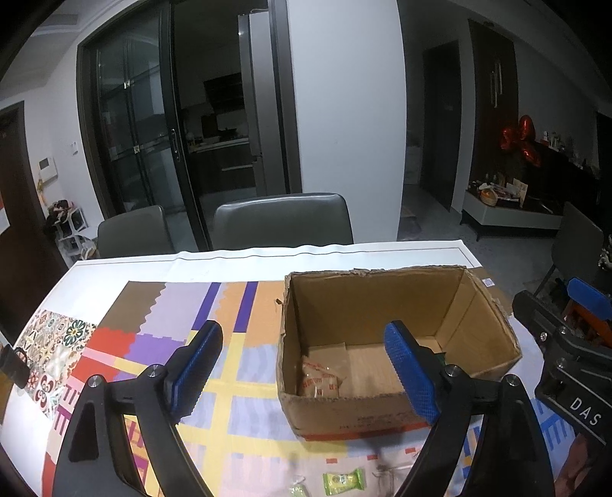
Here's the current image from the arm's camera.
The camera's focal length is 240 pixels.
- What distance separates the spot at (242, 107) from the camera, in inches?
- It's about 109.5 in away.
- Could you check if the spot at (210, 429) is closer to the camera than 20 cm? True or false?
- False.
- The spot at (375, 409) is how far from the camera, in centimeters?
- The camera is 15.9 cm from the spot at (375, 409).
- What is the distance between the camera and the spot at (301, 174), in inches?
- I'd say 48.5 in.
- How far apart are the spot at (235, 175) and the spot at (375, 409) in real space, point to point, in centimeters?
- 339.8 cm or so.
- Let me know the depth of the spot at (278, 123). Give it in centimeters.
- The depth is 114.3 cm.
